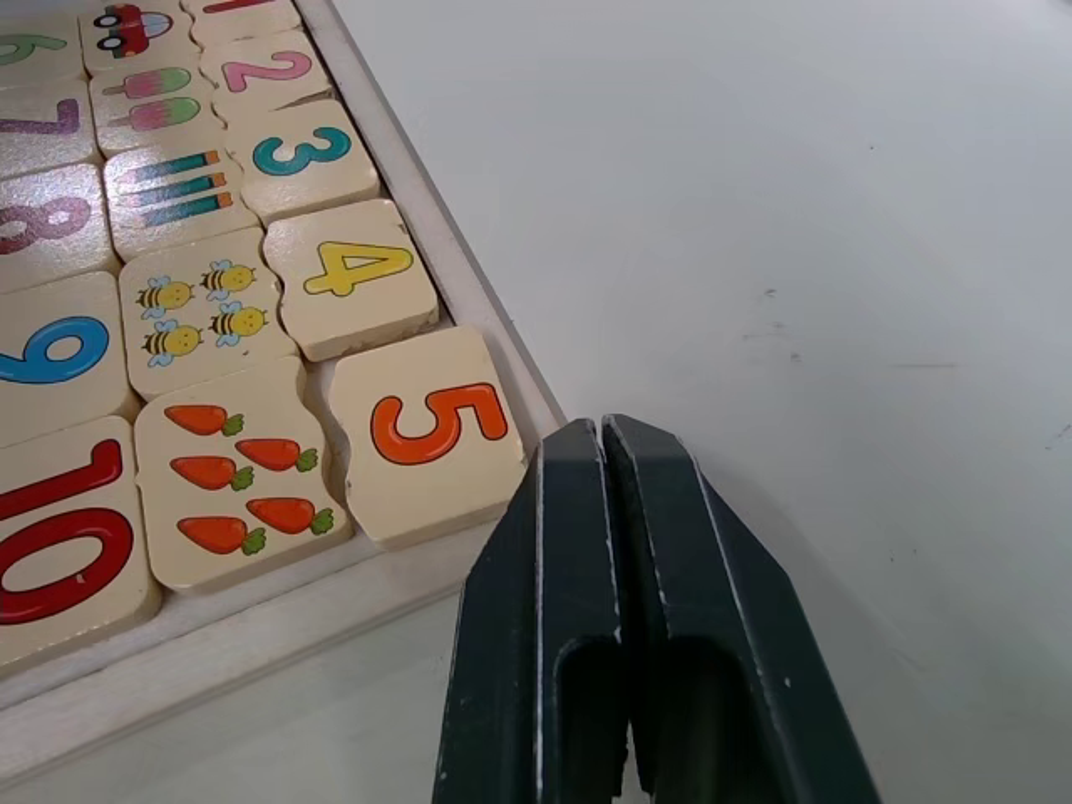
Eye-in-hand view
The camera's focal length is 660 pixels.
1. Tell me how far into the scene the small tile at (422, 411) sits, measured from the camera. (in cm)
I'd estimate 11.1 centimetres.
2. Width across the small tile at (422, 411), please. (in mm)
That'd be about 27 millimetres.
